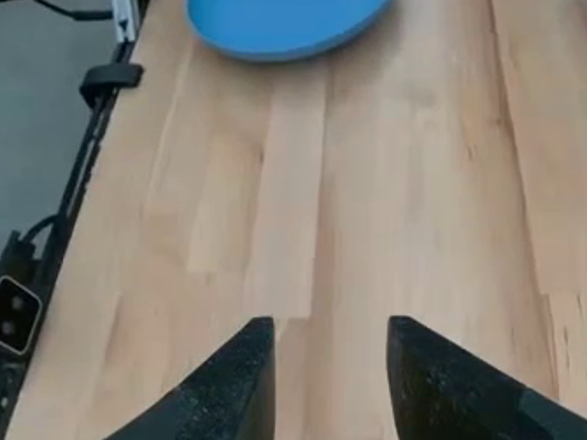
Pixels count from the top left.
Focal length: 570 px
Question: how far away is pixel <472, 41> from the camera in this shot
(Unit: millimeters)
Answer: 466 mm, roughly.

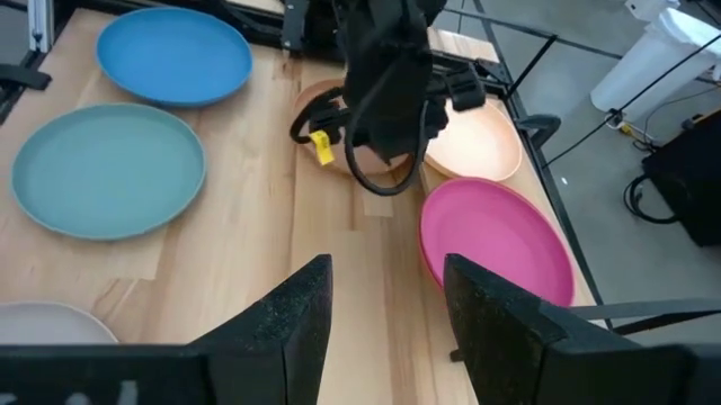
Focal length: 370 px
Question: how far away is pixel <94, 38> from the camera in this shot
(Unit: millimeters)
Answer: 510 mm, roughly.

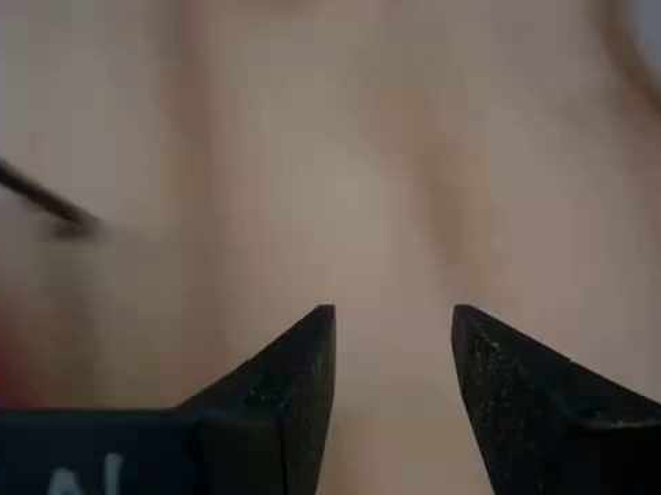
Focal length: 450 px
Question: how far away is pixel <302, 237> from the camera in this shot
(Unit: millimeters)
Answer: 254 mm, roughly.

